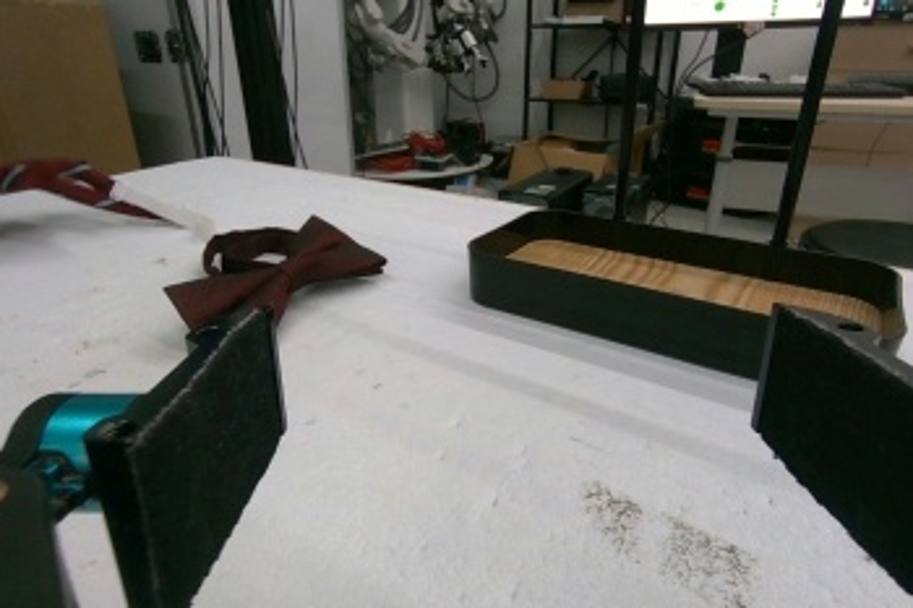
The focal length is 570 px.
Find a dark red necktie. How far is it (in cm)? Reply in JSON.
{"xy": [254, 283], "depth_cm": 28.4}
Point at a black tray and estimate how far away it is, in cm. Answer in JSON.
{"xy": [700, 332], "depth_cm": 24.6}
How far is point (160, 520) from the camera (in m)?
0.062
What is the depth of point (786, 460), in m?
0.094
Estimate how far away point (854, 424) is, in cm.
7.7
